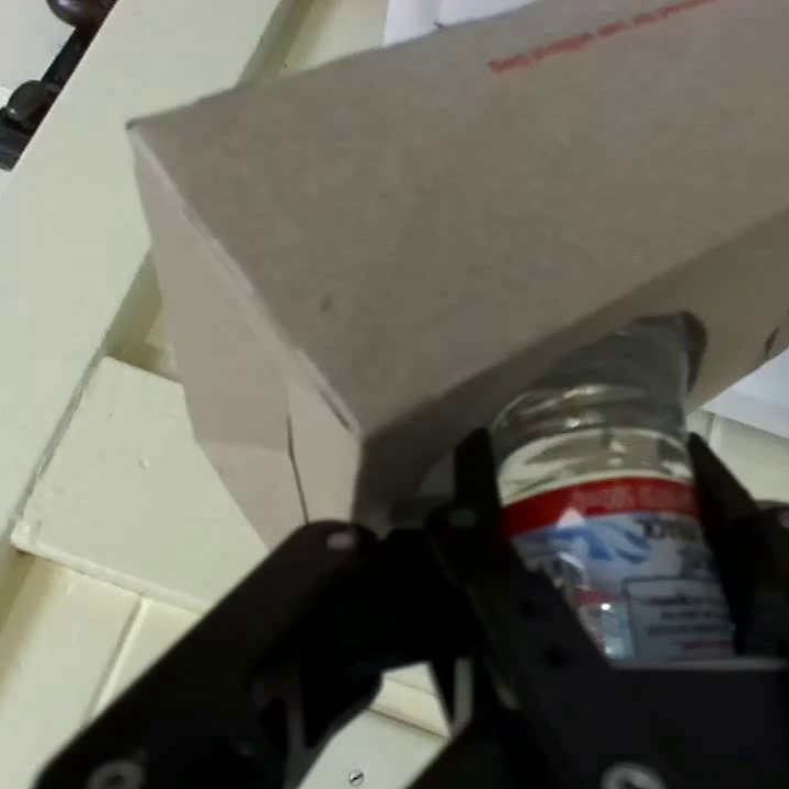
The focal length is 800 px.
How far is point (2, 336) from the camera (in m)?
0.40
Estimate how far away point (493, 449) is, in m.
0.15
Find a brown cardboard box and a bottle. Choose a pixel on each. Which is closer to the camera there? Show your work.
Brown cardboard box: pixel (570, 168), depth: about 15.4 cm
Bottle: pixel (599, 518), depth: about 12.8 cm
Depths: 12.8 < 15.4
Closer: bottle
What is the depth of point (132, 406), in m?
0.40
